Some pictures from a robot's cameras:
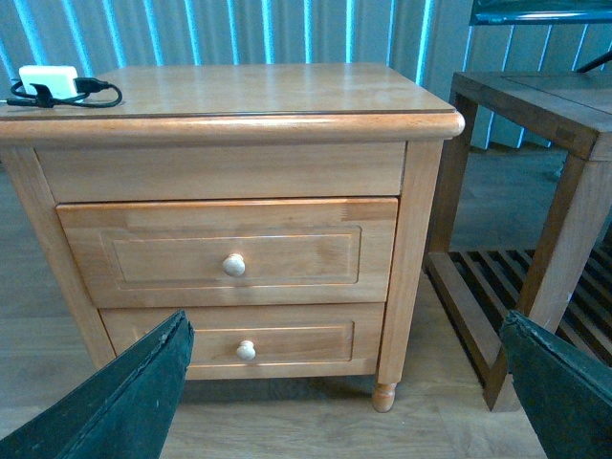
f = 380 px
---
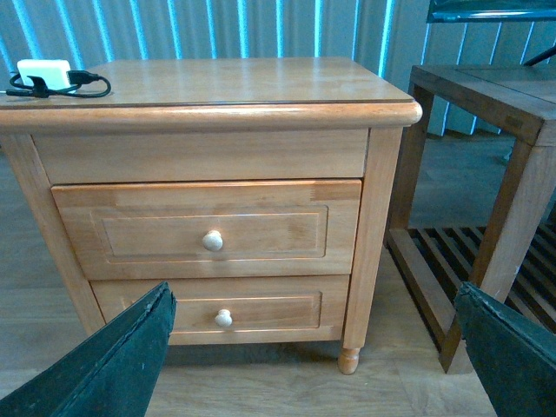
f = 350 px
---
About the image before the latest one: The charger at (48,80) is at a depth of 0.379 m.
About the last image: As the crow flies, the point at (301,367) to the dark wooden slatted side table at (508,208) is 0.438 m.
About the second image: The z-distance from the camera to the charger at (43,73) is 0.379 m.
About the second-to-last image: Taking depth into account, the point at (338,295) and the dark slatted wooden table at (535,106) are 0.363 m apart.
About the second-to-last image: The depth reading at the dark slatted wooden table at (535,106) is 0.501 m.
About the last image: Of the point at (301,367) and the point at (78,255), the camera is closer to the point at (78,255).
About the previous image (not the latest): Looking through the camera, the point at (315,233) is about 0.425 m away.
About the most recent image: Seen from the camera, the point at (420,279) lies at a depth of 0.778 m.
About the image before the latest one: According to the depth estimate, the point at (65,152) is 0.353 m from the camera.
